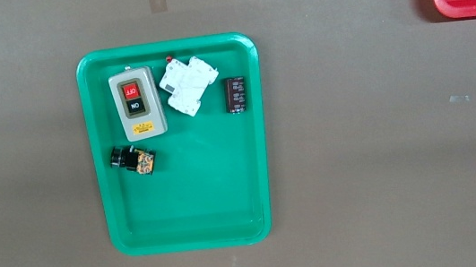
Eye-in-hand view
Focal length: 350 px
<question>I'm wondering whether the green tray is less wide than 10 cm. Reply YES or NO.</question>
<answer>NO</answer>
<question>Tell me the distance from the camera to the green tray. Measure in cm. No need to be exact. Just the number.</question>
<answer>58</answer>
